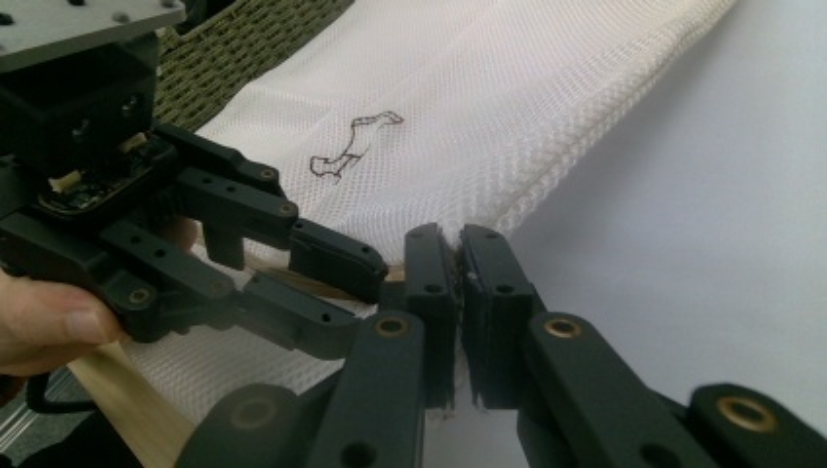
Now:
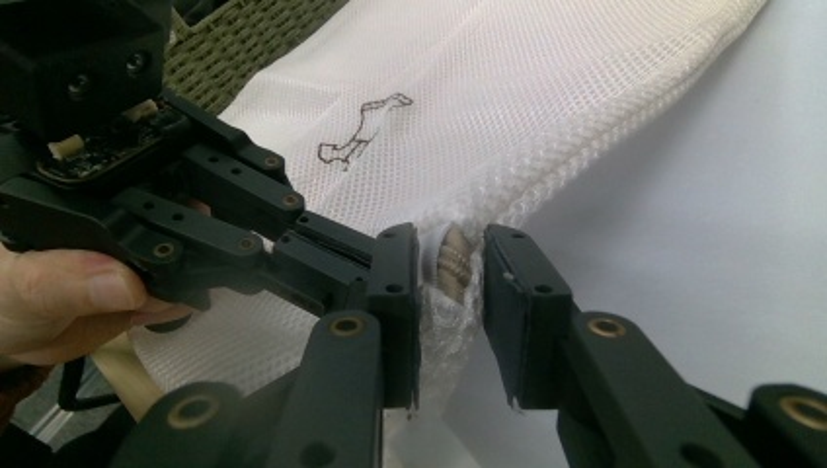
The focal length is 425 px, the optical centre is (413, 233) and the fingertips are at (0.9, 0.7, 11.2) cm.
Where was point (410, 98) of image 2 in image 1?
[400, 116]
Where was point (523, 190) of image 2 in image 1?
[510, 203]
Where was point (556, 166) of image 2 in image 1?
[540, 176]
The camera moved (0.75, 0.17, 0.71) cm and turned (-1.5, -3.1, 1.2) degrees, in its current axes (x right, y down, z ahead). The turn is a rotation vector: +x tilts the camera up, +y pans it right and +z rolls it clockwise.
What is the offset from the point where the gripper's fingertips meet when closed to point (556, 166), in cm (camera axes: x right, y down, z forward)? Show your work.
In image 1: (540, 176)
Lens distortion: small
Corrected for the turn = (540, 176) rotated by (1.5, 3.1, -1.2) degrees = (565, 161)
Shift in x = 565 − 556 = 9 px, too small to triangulate
Depth ≈ 15.3 cm
Right of the camera = (x − centre x) × depth ÷ focal length = (556 − 413) × 15.3 ÷ 425 = 5.1 cm
Down from the camera = (y − centre y) × depth ÷ focal length = (166 − 233) × 15.3 ÷ 425 = -2.4 cm
From the fingertips = (right, down, depth) − fingertips = (5.1, -2.4, 15.3) − (0.9, 0.7, 11.2) = (4.2, -3.1, 4.1) cm
Between the fingers? no
